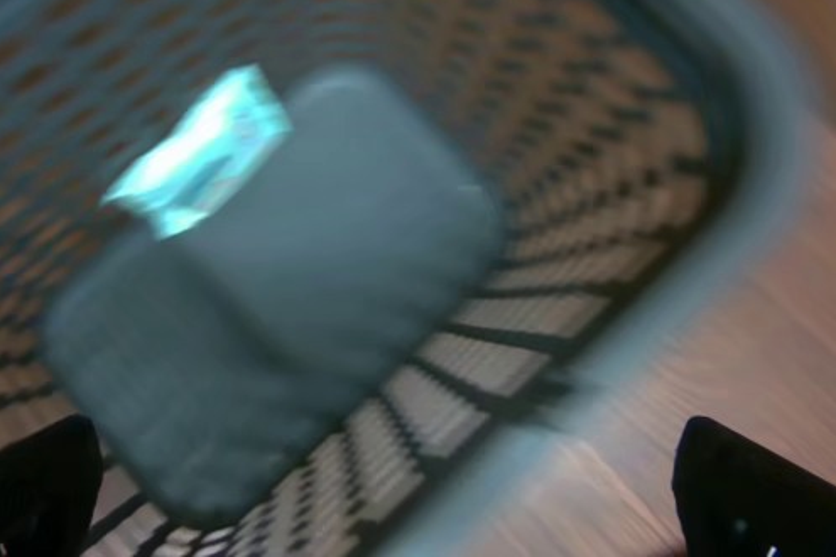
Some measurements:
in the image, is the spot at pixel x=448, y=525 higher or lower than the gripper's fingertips lower
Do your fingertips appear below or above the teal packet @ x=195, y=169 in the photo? below
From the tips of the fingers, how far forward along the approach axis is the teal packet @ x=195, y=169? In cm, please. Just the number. 31.0
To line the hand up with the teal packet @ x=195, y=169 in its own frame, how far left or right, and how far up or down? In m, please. 0.132 left, then 0.047 down
